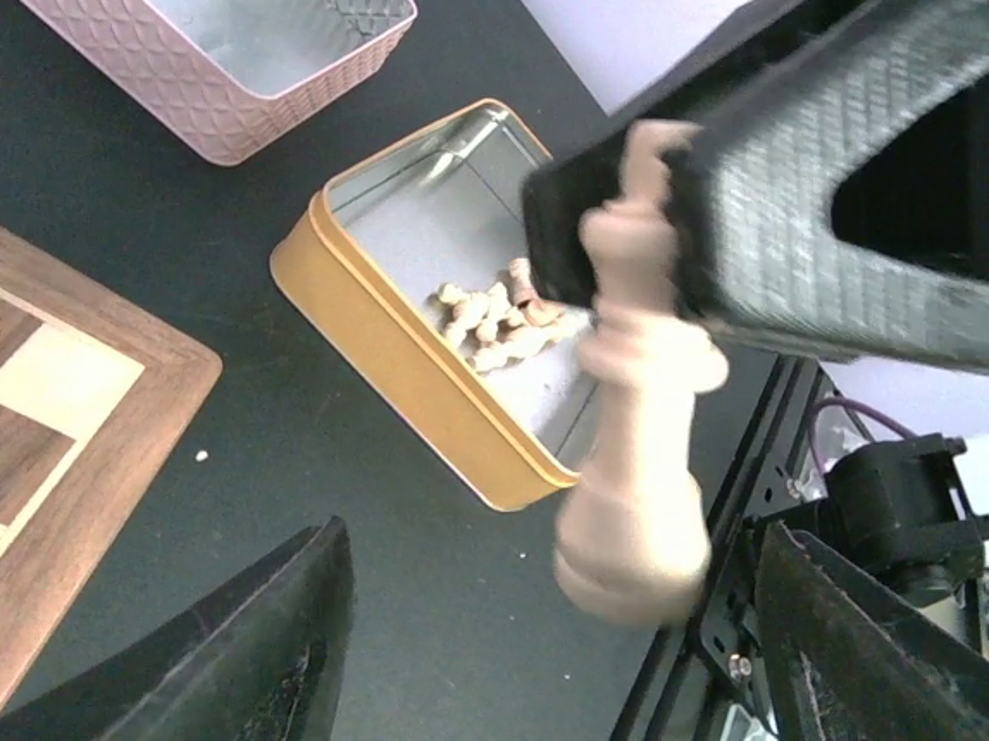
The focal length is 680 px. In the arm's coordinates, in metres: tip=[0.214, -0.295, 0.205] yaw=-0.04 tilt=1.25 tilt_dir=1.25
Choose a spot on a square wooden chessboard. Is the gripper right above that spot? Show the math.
Square wooden chessboard: pixel (105, 386)
Spot straight below the gripper: (558, 565)
Error right in the image ≈ -0.059 m
Error up in the image ≈ 0.094 m
Image right, in the arm's axes = (cos(yaw), sin(yaw)) = (cos(-0.04), sin(-0.04)) = (0.999, -0.040)
Image up, in the arm's axes = (-sin(yaw), cos(yaw)) = (0.040, 0.999)
Move = error right · image right + error up · image up = -0.059 · (0.999, -0.040) + 0.094 · (0.040, 0.999) = (-0.055, 0.096) m
Goal = tip + move = (0.214, -0.295) + (-0.055, 0.096) = (0.159, -0.199) m
Length of the move = √((-0.055)² + 0.096²) = 0.111 m
Lined up (within 0.02 m)? 0.111 ≥ 0.02, so no
